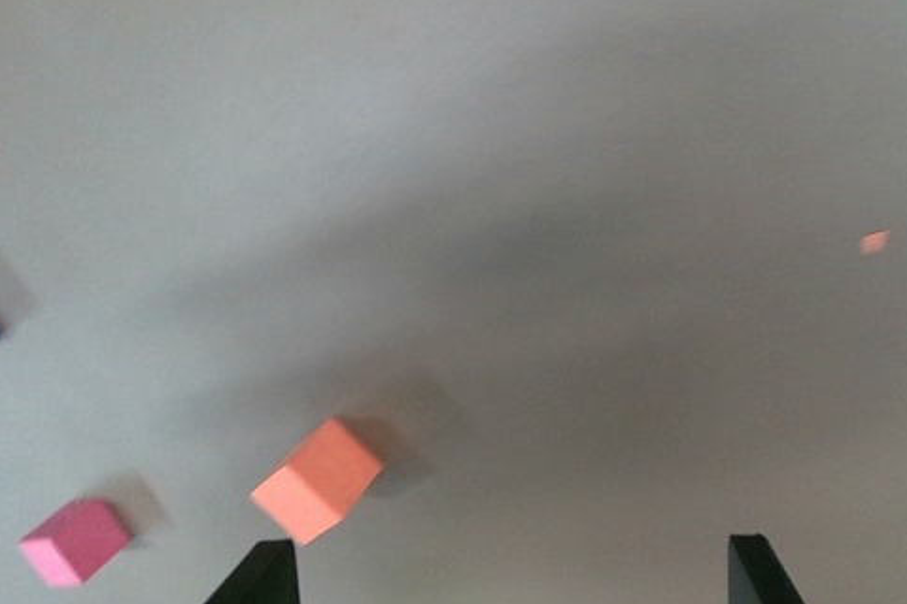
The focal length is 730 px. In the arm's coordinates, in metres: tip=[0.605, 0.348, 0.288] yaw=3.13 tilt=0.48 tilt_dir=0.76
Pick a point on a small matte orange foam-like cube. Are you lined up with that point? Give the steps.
Small matte orange foam-like cube: pixel (324, 476)
Going straight down, the gripper lands at: (717, 175)
Offset right in the picture ≈ -0.269 m
Offset up in the picture ≈ -0.248 m
Picture right, in the arm's axes = (cos(yaw), sin(yaw)) = (cos(3.13), sin(3.13)) = (-1.000, 0.012)
Picture up, in the arm's axes = (-sin(yaw), cos(yaw)) = (-0.012, -1.000)
Move = offset right * picture right + offset up * picture up = -0.269 * (-1.000, 0.012) + (-0.248) * (-0.012, -1.000) = (0.272, 0.245) m
Target = tip + move = (0.605, 0.348) + (0.272, 0.245) = (0.877, 0.593) m
Length of the move = sqrt(0.272^2 + 0.245^2) = 0.366 m
Lined up (within 0.02 m)? 0.366 >= 0.02, so no
